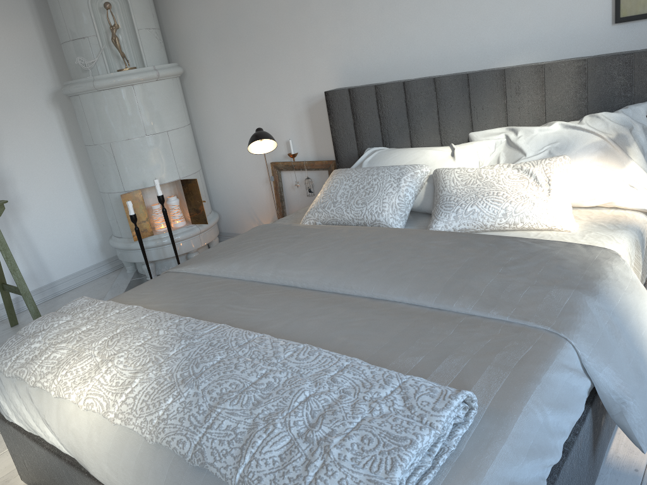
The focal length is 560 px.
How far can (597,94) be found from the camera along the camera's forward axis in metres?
2.25

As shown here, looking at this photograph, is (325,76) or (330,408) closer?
(330,408)

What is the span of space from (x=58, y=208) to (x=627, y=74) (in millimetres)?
3469

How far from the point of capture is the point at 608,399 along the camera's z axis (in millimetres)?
1335

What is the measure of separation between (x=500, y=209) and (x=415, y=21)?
1.28 meters

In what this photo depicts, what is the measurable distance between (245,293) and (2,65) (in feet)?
9.07

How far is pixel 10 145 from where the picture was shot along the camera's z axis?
3.59 meters

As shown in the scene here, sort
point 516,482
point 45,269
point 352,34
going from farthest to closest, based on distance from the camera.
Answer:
1. point 45,269
2. point 352,34
3. point 516,482

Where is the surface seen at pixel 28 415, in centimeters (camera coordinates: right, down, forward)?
(-84, 47, 160)

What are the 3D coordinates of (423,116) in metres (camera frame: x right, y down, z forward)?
(0.49, -0.67, 2.75)

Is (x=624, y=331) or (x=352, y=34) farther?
(x=352, y=34)

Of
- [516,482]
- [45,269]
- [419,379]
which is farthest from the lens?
[45,269]

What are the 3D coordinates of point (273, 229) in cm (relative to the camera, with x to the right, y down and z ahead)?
(-22, -10, 240)

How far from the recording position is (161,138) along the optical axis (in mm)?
3557

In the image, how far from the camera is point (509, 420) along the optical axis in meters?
1.08

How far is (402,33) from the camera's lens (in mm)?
2837

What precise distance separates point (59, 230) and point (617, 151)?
344 centimetres

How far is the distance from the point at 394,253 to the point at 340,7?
5.89 ft

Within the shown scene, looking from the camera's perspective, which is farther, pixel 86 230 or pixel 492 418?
pixel 86 230

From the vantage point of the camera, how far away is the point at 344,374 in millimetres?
1193

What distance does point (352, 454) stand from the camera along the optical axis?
97 cm

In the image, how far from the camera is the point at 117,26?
333 centimetres

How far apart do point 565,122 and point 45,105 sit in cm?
323
